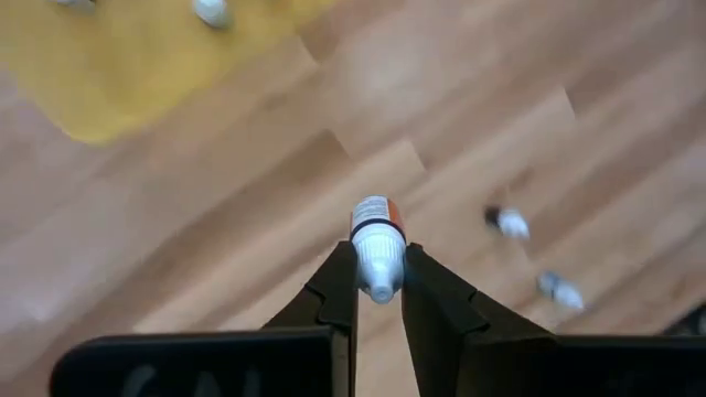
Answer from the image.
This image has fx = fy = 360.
How far off is the small white-capped food coloring bottle located at (376, 245) from whoever took this picture (centimeters)? No need to be exact. -> Approximately 10 centimeters.
How far off is the surface at (511, 119) from whoever took this picture (centimeters)? No need to be exact. -> Approximately 32 centimeters.
How far off is the surface at (44, 280) from whoever took this picture (centimeters)? No need to be exact. -> Approximately 27 centimeters.
How far off is the surface at (440, 325) from whoever took this picture (centimeters)? No need to be exact. -> Approximately 7 centimeters.
How far off is the surface at (566, 301) from whoever took this picture (centimeters)? No need to be exact. -> Approximately 33 centimeters.
